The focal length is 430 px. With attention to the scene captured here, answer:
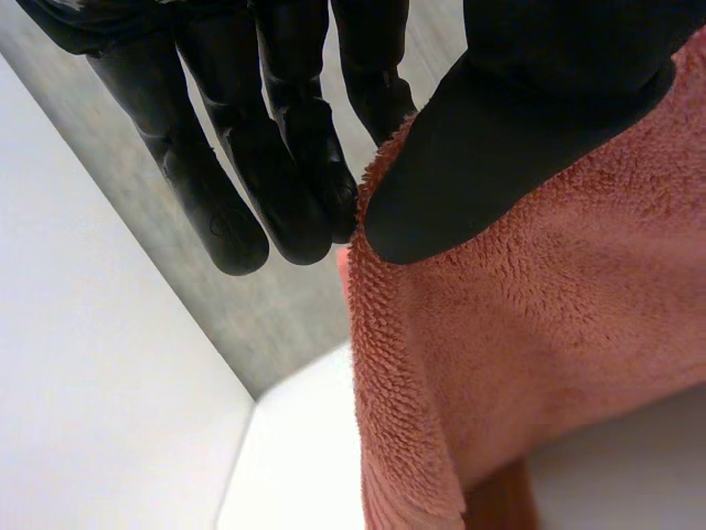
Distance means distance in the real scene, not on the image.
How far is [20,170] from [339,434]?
529 mm

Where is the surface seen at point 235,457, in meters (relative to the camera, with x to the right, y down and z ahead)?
(-0.170, 0.272, 0.619)

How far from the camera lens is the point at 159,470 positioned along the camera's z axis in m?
0.48

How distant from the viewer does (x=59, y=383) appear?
0.43 metres

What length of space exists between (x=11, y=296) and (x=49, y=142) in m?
0.31

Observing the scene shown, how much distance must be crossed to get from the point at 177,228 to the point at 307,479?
1.514ft

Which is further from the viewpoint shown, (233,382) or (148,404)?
(233,382)

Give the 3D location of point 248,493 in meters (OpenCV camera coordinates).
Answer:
(-0.129, 0.275, 0.526)

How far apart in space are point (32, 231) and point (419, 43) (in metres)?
0.61

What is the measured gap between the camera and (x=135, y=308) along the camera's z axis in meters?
0.62

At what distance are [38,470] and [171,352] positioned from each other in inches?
10.61

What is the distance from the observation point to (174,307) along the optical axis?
71.1 centimetres

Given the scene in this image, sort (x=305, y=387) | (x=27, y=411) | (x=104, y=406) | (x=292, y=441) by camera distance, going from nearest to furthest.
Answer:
1. (x=27, y=411)
2. (x=104, y=406)
3. (x=292, y=441)
4. (x=305, y=387)

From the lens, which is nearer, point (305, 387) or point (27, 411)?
point (27, 411)

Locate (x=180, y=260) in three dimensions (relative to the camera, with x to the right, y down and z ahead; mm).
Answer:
(-297, -15, 739)

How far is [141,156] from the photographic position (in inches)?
27.50

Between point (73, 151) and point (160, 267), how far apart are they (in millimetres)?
225

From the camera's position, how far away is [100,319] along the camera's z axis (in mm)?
539

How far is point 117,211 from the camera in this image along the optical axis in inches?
28.07

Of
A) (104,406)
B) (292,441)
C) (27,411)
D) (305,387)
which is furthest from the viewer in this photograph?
(305,387)

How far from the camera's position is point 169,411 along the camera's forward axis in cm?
55.8

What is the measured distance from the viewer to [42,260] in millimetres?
507
